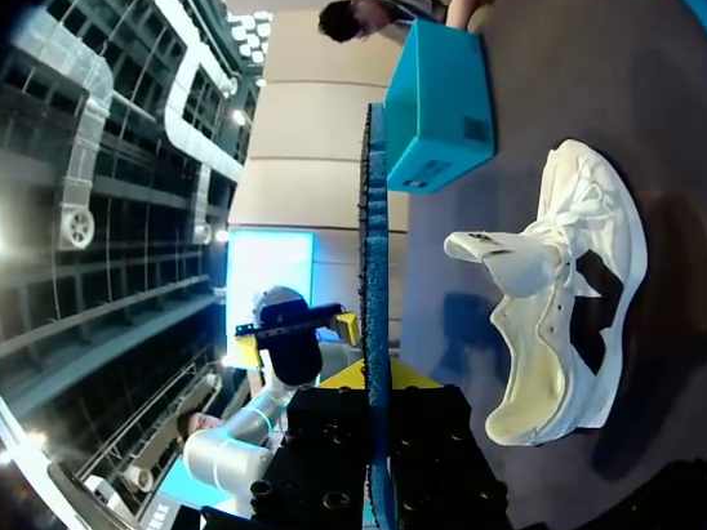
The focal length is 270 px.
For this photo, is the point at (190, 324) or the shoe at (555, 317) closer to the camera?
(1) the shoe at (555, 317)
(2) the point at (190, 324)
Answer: 1
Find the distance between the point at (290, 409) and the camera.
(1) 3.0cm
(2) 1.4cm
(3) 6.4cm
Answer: 3
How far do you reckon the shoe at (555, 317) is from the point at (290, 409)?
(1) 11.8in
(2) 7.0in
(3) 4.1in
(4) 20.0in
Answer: 2
